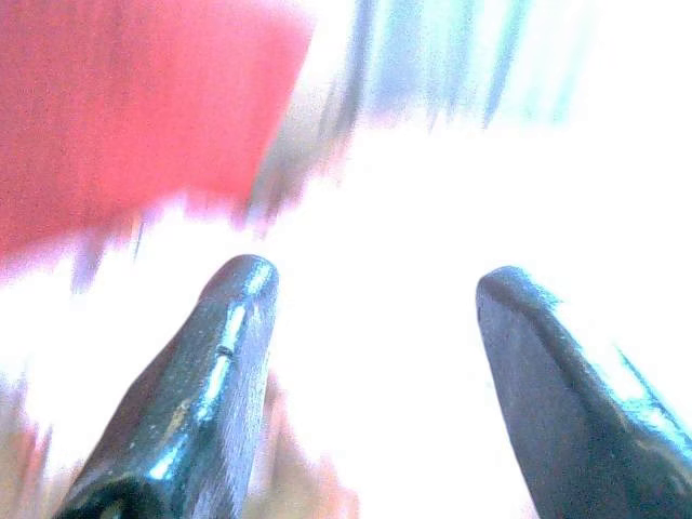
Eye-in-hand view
Q1. Checking: how far is point (40, 276) from point (239, 465), in centimetres? A rough figure will do.
A1. 48 centimetres

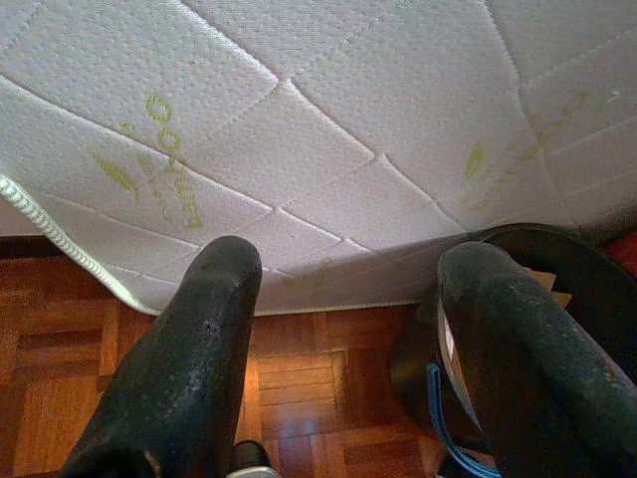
Q2. Checking: how far is point (70, 87) from point (6, 315), in centimetres? A rough figure will do.
A2. 61 centimetres

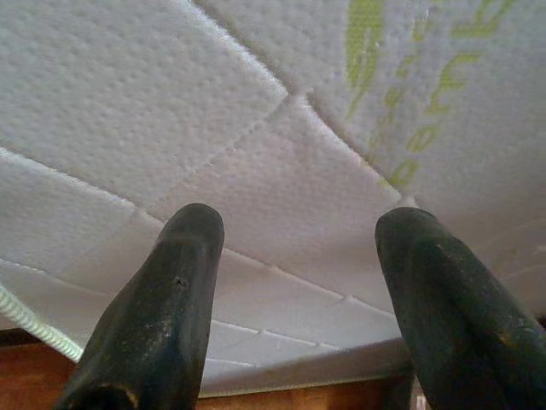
Q3. Checking: how far is point (181, 26) from point (85, 55), in centimetres? A rough figure will do.
A3. 3 centimetres

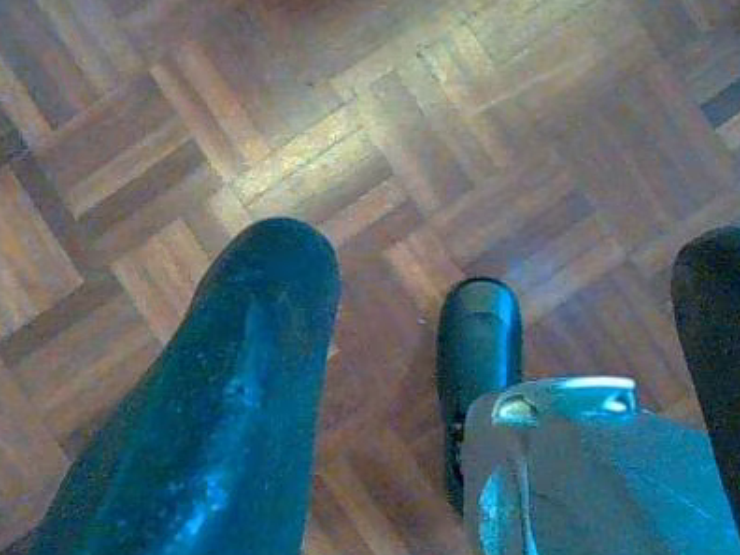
Q4. Checking: how far is point (184, 408) from point (0, 25), in centimetres? A rough figure will do.
A4. 76 centimetres

